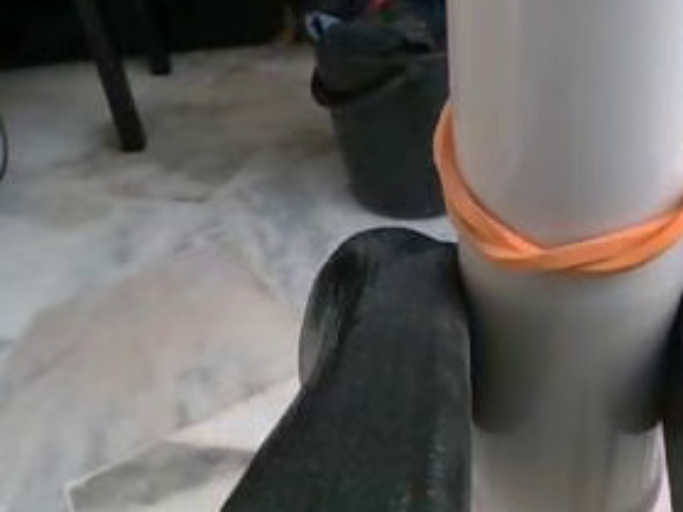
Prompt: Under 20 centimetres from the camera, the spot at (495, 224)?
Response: Yep.

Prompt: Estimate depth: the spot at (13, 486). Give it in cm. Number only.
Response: 112.4

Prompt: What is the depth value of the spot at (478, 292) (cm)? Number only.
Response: 8.4

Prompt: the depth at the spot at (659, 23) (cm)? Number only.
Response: 6.4

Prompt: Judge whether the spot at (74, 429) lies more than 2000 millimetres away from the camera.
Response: Nope.

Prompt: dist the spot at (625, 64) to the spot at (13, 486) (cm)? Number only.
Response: 114.6

